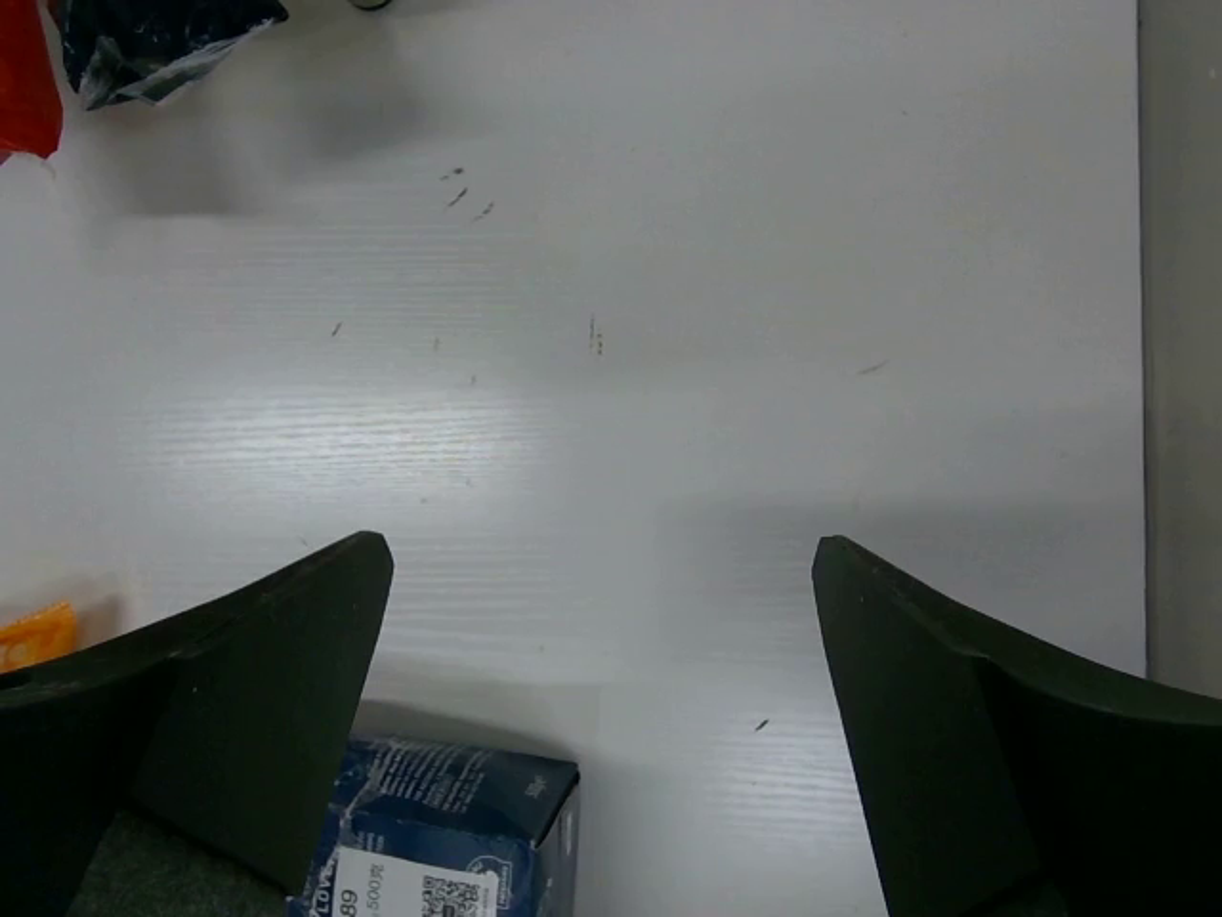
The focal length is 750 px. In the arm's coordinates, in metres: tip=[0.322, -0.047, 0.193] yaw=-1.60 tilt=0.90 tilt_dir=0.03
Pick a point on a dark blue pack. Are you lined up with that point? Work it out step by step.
Dark blue pack: pixel (440, 830)
Going straight down, the gripper lands at: (647, 507)
Gap right in the image: about -0.070 m
Gap up in the image: about -0.112 m
Image right, in the arm's axes = (cos(yaw), sin(yaw)) = (cos(-1.60), sin(-1.60)) = (-0.029, -1.000)
Image up, in the arm's axes = (-sin(yaw), cos(yaw)) = (1.000, -0.029)
Move = gap right * image right + gap up * image up = -0.070 * (-0.029, -1.000) + (-0.112) * (1.000, -0.029) = (-0.110, 0.073) m
Goal = tip + move = (0.322, -0.047) + (-0.110, 0.073) = (0.212, 0.026) m
Length of the move = sqrt((-0.110)^2 + 0.073^2) = 0.132 m
Lined up (within 0.02 m)? 0.132 >= 0.02, so no
